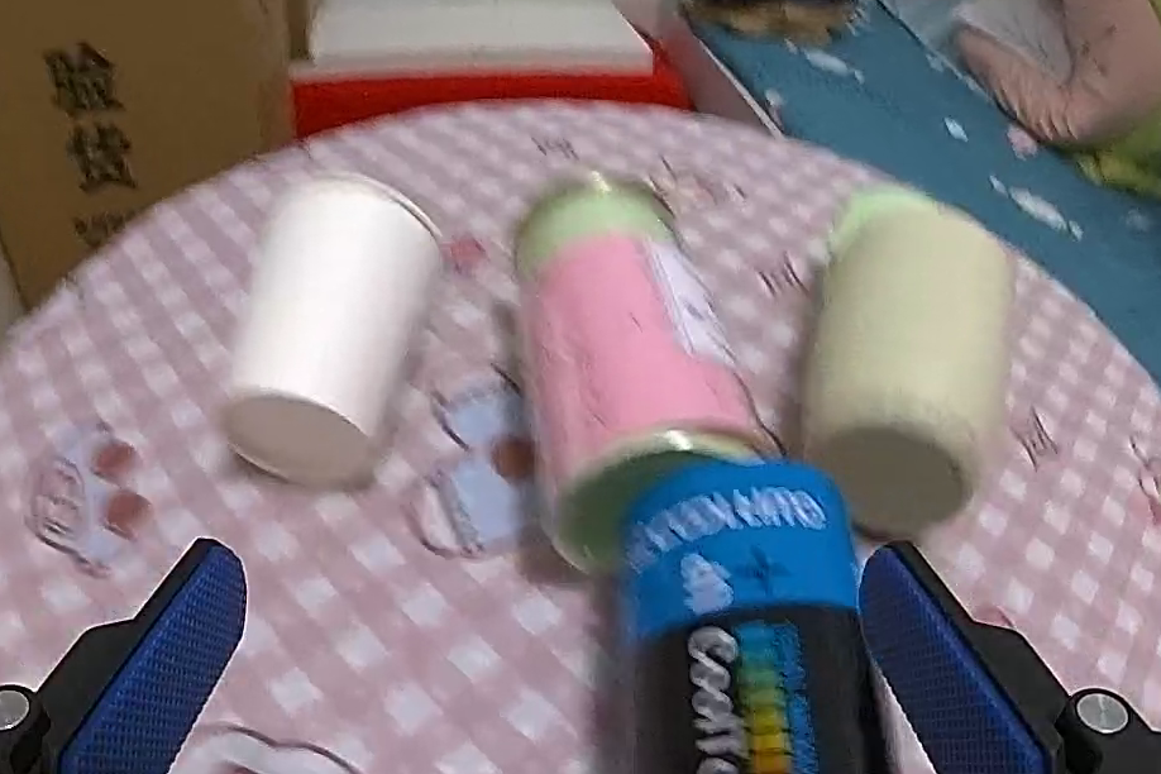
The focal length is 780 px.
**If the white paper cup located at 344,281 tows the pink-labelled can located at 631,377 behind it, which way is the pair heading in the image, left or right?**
Left.

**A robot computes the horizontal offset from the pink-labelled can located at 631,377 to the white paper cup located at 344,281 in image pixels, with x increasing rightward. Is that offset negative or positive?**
Negative.

